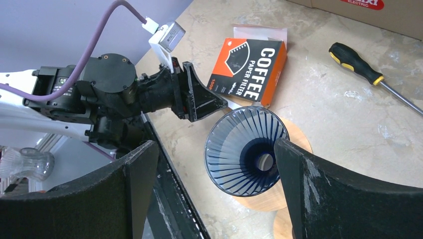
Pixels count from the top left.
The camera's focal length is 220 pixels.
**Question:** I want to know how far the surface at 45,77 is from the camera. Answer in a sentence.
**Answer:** By my estimate, the surface at 45,77 is 0.308 m from the camera.

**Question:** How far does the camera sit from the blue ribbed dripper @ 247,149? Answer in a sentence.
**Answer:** From where the picture was taken, the blue ribbed dripper @ 247,149 is about 0.283 m away.

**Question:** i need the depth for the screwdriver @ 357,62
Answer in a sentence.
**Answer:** The range from the camera to the screwdriver @ 357,62 is 0.361 m.

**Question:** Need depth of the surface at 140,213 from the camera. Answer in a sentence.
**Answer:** The surface at 140,213 is at a depth of 0.114 m.

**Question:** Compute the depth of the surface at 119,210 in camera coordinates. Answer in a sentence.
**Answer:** By my estimate, the surface at 119,210 is 0.090 m from the camera.

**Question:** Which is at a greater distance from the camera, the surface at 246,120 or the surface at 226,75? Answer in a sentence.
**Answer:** Of the pair the surface at 246,120 and the surface at 226,75, the one farther out is the surface at 226,75.

